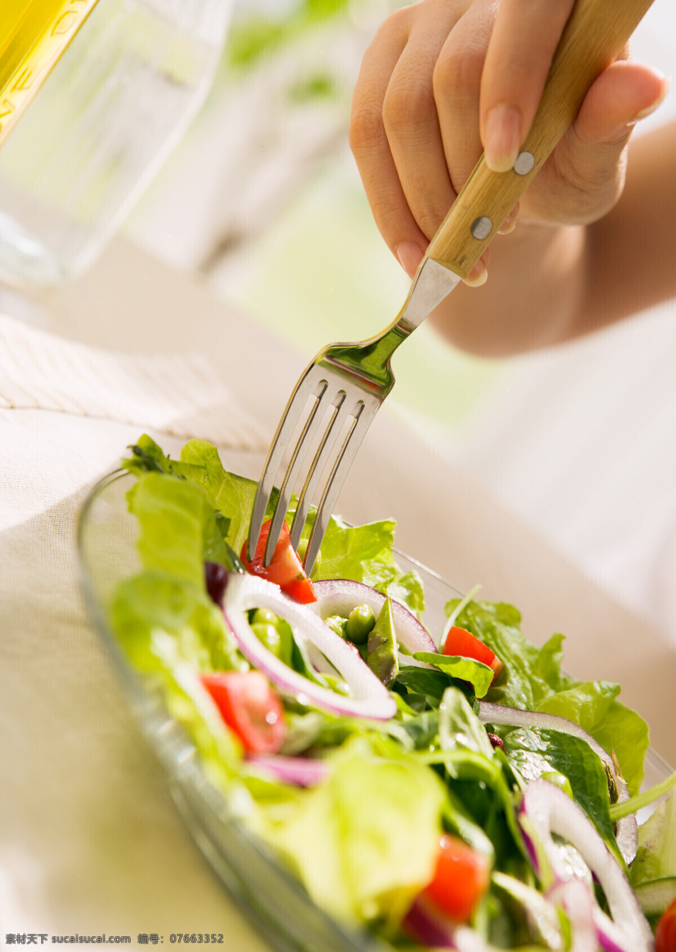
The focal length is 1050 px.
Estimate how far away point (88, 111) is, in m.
0.43
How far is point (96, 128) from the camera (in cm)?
43.5
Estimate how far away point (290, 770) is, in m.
0.24
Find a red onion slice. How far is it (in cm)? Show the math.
Location: (312, 634)
Endpoints: (227, 588), (388, 718)
Apparent size = √((388 - 227)² + (718 - 588)²) = 207 px
Physical size ≈ 5.7 cm
Distance from the camera = focal length × physical size / apparent size = 1050 × 5.7 / 207 = 28.9 cm
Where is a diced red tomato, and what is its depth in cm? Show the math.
Location: (281, 565)
Endpoints: (258, 539), (311, 601)
Apparent size = √((311 - 258)² + (601 - 539)²) = 82 px
Physical size ≈ 2.6 cm
Distance from the camera = focal length × physical size / apparent size = 1050 × 2.6 / 82 = 33.3 cm
